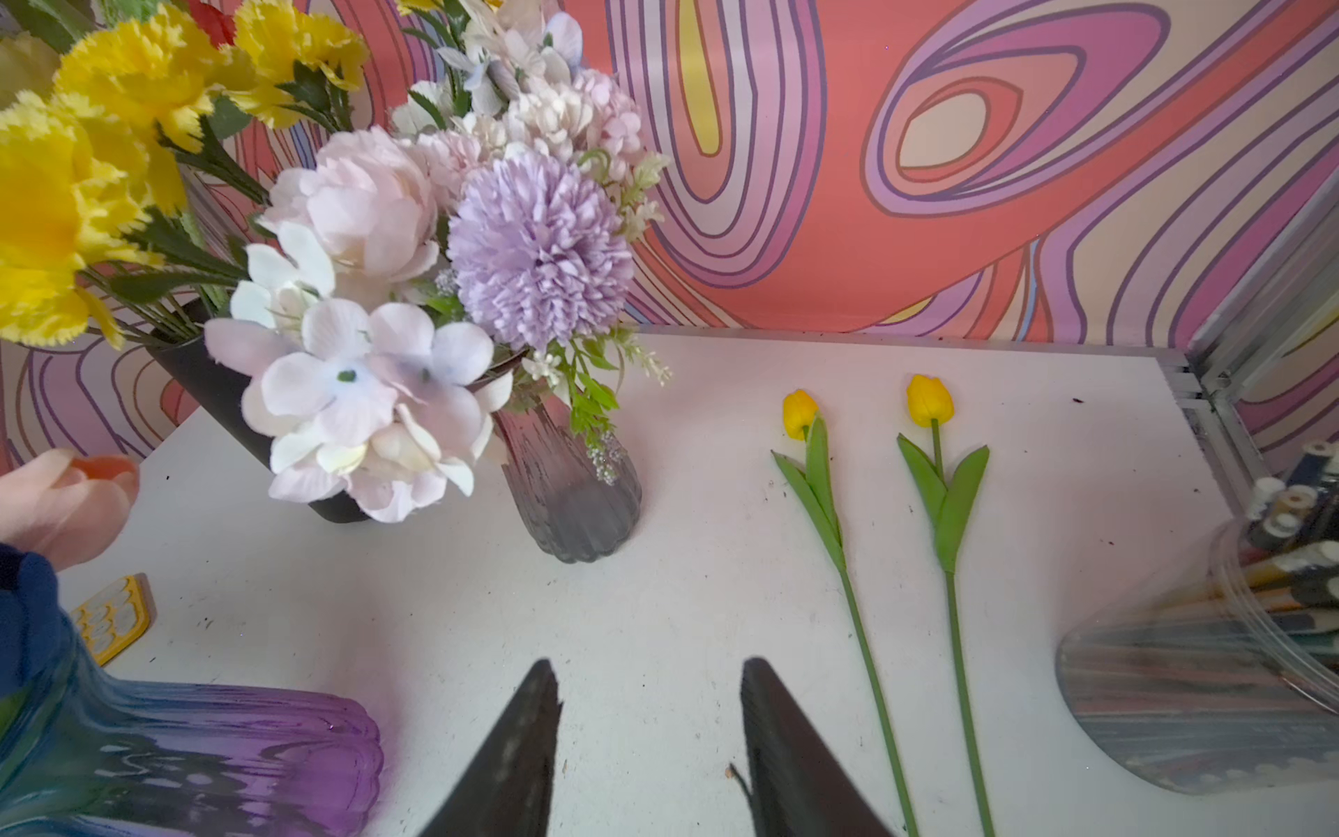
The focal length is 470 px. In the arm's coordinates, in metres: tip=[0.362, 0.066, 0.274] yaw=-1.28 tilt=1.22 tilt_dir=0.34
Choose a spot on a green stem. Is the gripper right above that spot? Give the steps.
Green stem: at (950, 582)
Where the gripper would land: (713, 821)
Offset right in the picture ≈ 0.182 m
Offset up in the picture ≈ 0.124 m
Picture right, in the arm's axes = (cos(yaw), sin(yaw)) = (cos(-1.28), sin(-1.28)) = (0.287, -0.958)
Picture up, in the arm's axes = (-sin(yaw), cos(yaw)) = (0.958, 0.287)
Move = offset right × picture right + offset up × picture up = 0.182 × (0.287, -0.958) + 0.124 × (0.958, 0.287) = (0.171, -0.139) m
Goal = tip + move = (0.362, 0.066) + (0.171, -0.139) = (0.533, -0.073) m
Length of the move = √(0.171² + (-0.139)²) = 0.220 m
Lined up (within 0.02 m)? 0.220 ≥ 0.02, so no
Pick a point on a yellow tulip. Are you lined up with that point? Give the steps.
Yellow tulip: at (927, 393)
Where the gripper would land: (713, 821)
Offset right in the picture ≈ 0.218 m
Offset up in the picture ≈ 0.274 m
Picture right, in the arm's axes = (cos(yaw), sin(yaw)) = (cos(-1.28), sin(-1.28)) = (0.287, -0.958)
Picture up, in the arm's axes = (-sin(yaw), cos(yaw)) = (0.958, 0.287)
Move = offset right × picture right + offset up × picture up = 0.218 × (0.287, -0.958) + 0.274 × (0.958, 0.287) = (0.325, -0.130) m
Goal = tip + move = (0.362, 0.066) + (0.325, -0.130) = (0.687, -0.064) m
Length of the move = √(0.325² + (-0.130)²) = 0.350 m
Lined up (within 0.02 m)? 0.350 ≥ 0.02, so no
